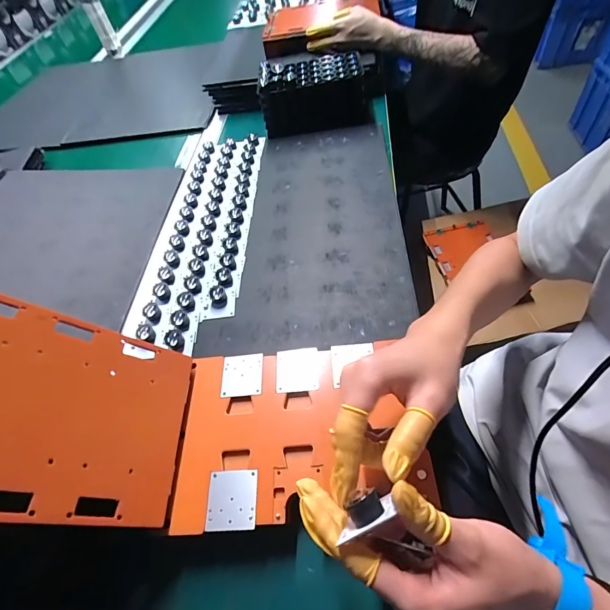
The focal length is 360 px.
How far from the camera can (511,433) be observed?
428mm

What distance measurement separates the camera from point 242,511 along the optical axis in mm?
315

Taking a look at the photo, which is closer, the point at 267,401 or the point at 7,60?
the point at 267,401

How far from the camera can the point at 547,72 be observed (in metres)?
1.50

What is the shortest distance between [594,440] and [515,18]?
64.0 centimetres

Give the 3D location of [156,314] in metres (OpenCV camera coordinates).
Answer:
(-0.200, 0.013, 0.486)

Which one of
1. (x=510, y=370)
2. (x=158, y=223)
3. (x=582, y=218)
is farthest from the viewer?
(x=158, y=223)

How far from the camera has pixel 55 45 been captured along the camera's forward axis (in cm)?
137.2

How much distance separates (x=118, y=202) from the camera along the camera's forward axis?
2.043ft

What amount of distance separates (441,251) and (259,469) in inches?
28.74

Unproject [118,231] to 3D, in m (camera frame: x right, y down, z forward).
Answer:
(-0.306, -0.121, 0.592)

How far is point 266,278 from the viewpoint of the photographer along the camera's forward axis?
0.50m

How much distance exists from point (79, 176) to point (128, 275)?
0.28 m

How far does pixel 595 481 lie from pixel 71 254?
734mm

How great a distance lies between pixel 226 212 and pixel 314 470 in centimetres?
42.9

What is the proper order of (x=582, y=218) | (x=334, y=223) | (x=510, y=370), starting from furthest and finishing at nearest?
(x=334, y=223), (x=510, y=370), (x=582, y=218)

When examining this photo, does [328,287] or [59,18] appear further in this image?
[59,18]

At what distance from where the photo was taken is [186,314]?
0.47 metres

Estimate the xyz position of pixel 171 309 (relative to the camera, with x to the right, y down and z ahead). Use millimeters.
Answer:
(-180, 7, 487)

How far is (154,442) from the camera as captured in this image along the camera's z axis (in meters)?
0.33

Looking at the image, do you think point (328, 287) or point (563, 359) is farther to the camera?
point (328, 287)

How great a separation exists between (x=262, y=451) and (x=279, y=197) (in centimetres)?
40.4

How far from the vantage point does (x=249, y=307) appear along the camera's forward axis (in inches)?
18.80
